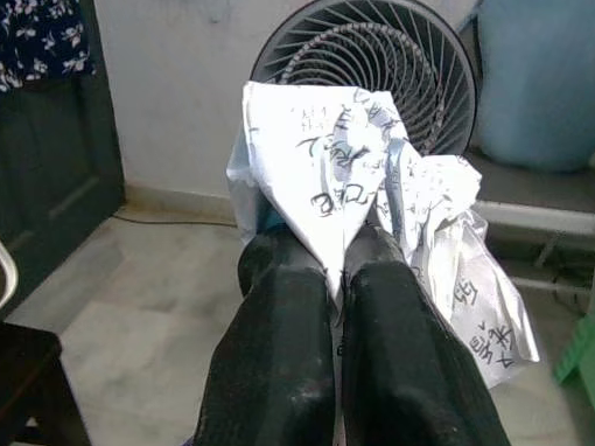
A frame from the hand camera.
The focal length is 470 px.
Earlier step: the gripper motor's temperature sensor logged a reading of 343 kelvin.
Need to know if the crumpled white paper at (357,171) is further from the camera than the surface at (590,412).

no

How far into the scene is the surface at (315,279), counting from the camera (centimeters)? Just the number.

7

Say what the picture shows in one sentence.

A black gripper holds a crumpled white sheet with dark printing on it, in front of a round object with curved wires.

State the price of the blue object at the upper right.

Can't tell from the photo.

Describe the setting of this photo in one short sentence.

It is an indoor room with a pale, smooth floor and a light-coloured wall.

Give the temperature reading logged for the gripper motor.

343 kelvin

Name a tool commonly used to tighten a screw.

A screwdriver

